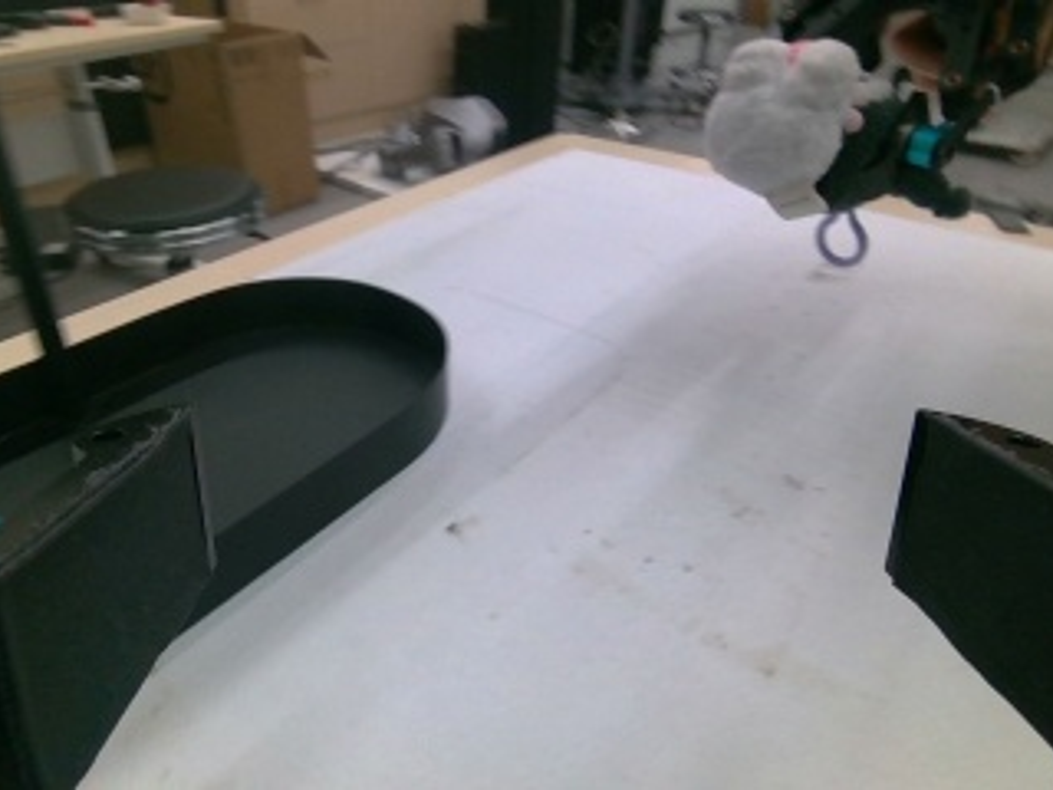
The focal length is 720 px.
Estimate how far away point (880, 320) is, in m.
0.42
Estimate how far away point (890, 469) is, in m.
0.31
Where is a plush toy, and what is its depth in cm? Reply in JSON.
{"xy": [784, 116], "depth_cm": 24.9}
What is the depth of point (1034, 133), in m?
2.92
